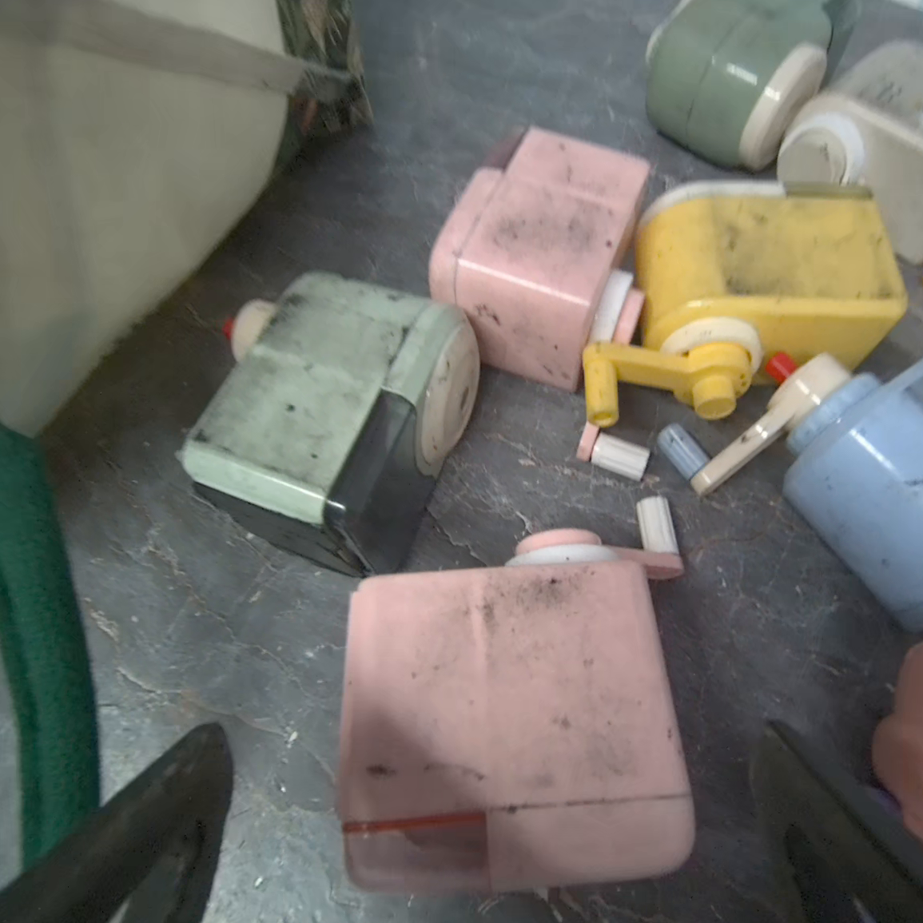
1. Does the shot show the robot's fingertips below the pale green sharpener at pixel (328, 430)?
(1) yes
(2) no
1
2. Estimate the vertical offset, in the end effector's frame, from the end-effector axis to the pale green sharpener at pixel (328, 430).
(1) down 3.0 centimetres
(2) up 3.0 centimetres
2
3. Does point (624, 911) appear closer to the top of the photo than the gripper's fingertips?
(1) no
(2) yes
1
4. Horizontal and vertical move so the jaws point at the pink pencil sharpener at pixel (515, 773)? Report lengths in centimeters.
right 0.3 centimetres; down 1.7 centimetres
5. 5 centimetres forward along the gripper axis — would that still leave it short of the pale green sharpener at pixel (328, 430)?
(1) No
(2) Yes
2
